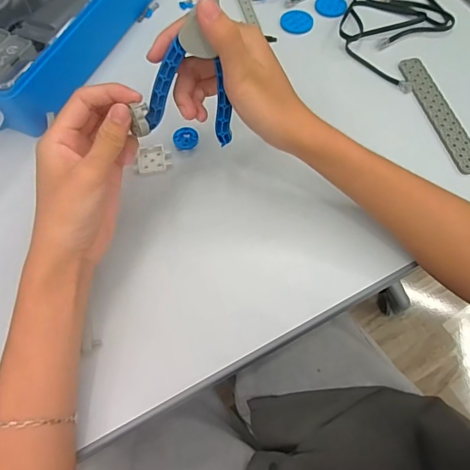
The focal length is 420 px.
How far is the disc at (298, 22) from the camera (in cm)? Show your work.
Edge pixels: (279, 21), (313, 21)
Physical span: about 4.1 cm
Span in the image = 313 - 279 = 34 px
Distance from the camera = focal length * physical span / span in the image = 420 * 4.1 / 34 = 50.6 cm
